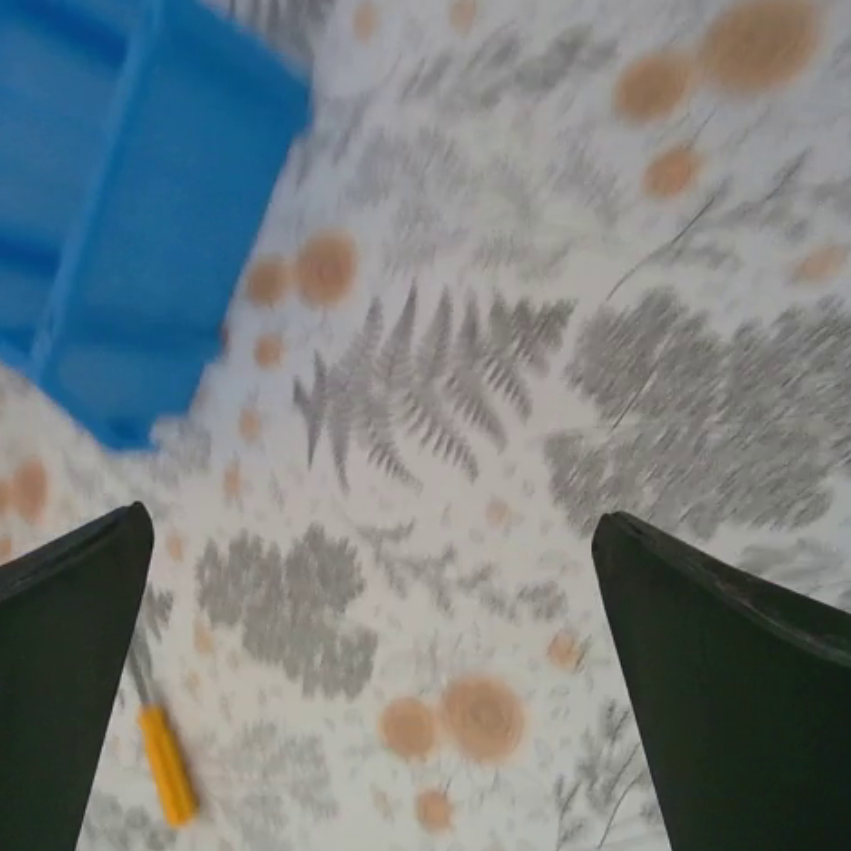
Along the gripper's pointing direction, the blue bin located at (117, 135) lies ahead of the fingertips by 21.3 cm.
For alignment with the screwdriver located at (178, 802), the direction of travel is left.
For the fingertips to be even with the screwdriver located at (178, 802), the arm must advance 1.9 cm.
